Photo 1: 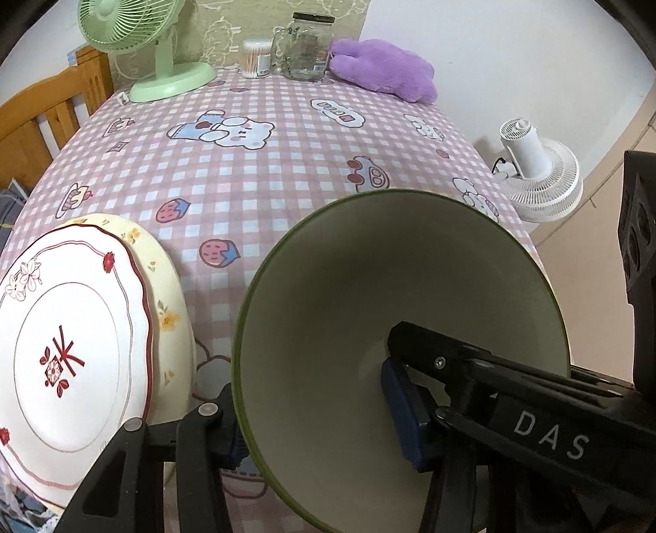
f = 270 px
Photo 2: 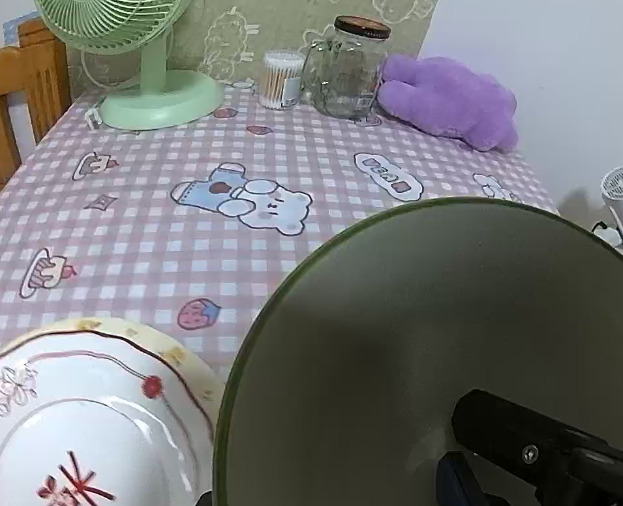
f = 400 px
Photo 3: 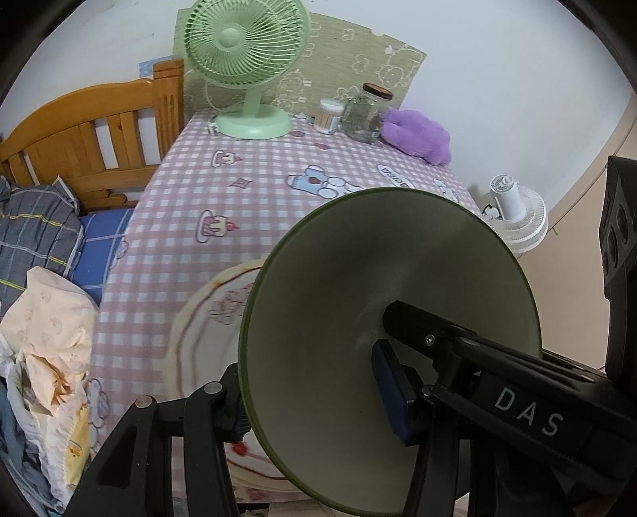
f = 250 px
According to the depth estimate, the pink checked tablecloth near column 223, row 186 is 0.32 metres from the camera.
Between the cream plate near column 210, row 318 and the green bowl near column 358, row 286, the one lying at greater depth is the cream plate.
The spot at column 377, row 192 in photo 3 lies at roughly 0.10 metres from the camera.
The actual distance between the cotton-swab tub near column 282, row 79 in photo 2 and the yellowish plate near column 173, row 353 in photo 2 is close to 0.41 metres.
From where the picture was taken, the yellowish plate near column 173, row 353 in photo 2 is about 0.21 metres away.
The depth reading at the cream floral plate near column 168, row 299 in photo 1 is 0.12 metres.
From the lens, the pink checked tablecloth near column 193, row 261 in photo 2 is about 0.32 metres away.
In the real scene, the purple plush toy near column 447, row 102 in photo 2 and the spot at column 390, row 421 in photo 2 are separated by 0.53 metres, point to point.
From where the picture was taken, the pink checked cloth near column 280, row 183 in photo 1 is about 0.24 metres away.
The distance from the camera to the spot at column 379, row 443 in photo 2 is 0.10 metres.
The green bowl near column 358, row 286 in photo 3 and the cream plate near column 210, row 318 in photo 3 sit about 0.13 metres from each other.
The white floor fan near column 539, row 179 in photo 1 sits 0.50 metres from the camera.
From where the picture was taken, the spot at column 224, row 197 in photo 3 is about 0.31 metres away.
